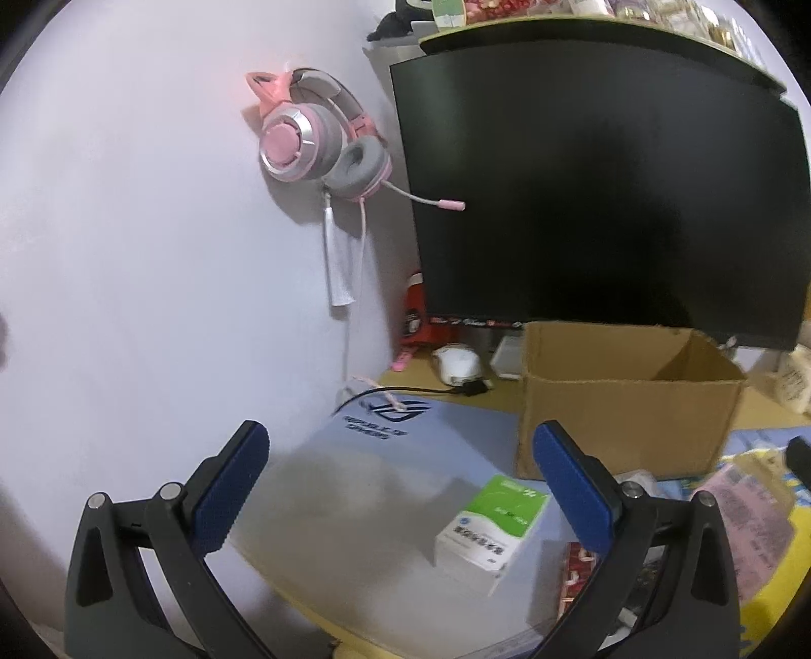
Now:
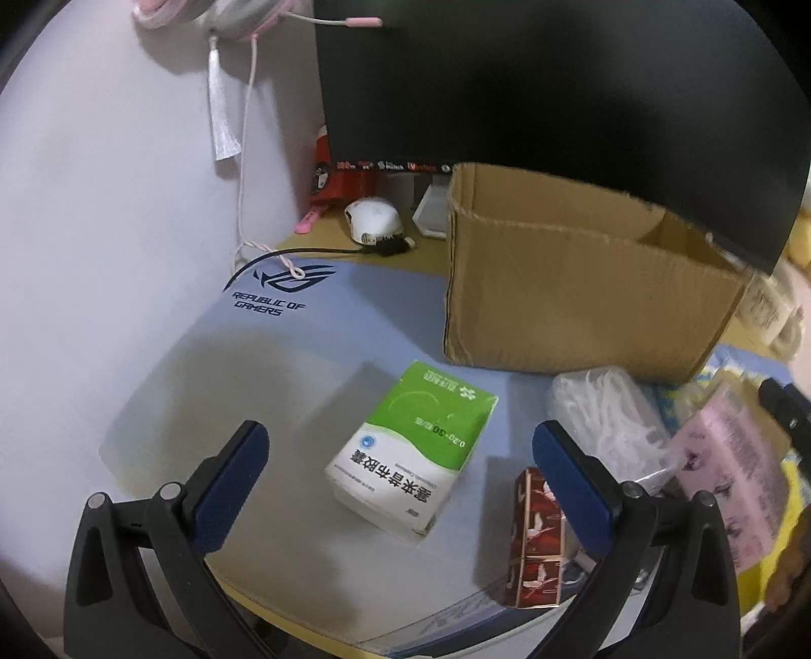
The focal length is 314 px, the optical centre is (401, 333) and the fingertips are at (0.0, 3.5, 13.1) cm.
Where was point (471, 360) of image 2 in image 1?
[535, 475]
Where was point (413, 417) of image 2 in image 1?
[494, 507]
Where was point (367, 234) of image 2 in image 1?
[454, 377]
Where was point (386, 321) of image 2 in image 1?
[471, 448]
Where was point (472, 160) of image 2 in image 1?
[538, 316]
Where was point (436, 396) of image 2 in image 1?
[509, 494]
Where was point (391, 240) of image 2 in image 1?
[473, 382]
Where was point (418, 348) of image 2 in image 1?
[496, 468]
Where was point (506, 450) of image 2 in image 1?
[556, 536]
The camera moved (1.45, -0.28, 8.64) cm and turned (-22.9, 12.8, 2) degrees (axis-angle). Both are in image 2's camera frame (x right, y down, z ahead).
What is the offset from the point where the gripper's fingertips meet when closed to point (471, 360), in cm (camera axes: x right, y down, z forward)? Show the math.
Match in image 1: (535, 475)
Lens distortion: too large to triangulate
Depth ≈ 19.8 cm
Right of the camera = (x − centre x) × depth / focal length = (471 − 401) × 19.8 / 314 = 4.4 cm
Down from the camera = (y − centre y) × depth / focal length = (360 − 333) × 19.8 / 314 = 1.7 cm
Offset = (right, down, depth) − fingertips = (4.4, 1.7, 19.8) − (0.0, 3.5, 13.1) = (4.4, -1.8, 6.7) cm
If I closed now, would that point be between the fingertips? no
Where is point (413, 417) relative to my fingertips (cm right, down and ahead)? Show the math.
Match in image 1: (494, 507)
Lens distortion: too large to triangulate
Depth ≈ 13.2 cm
Right of the camera = (x − centre x) × depth / focal length = (413 − 401) × 13.2 / 314 = 0.5 cm
Down from the camera = (y − centre y) × depth / focal length = (417 − 333) × 13.2 / 314 = 3.5 cm
Offset = (right, down, depth) − fingertips = (0.5, 3.5, 13.2) − (0.0, 3.5, 13.1) = (0.5, 0.0, 0.1) cm
If I closed now, would that point be between the fingertips? yes
